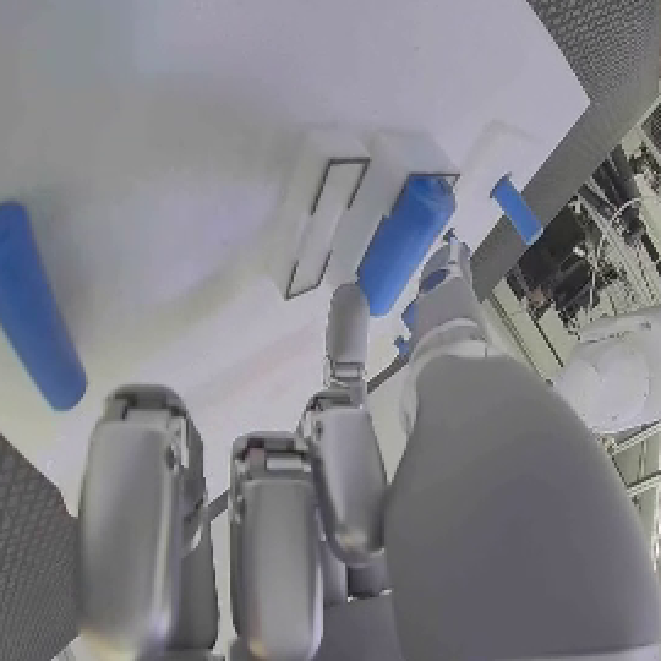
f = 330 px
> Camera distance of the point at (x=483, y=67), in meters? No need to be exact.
Roughly 0.12 meters
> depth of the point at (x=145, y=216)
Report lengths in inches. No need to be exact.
Roughly 3 inches
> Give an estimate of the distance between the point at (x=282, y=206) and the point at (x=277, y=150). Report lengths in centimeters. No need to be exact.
Roughly 2 centimeters
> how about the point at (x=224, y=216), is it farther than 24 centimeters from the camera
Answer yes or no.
No
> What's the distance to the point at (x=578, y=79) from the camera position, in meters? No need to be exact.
Roughly 0.18 meters
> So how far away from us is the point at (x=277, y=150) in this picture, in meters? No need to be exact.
Roughly 0.10 meters
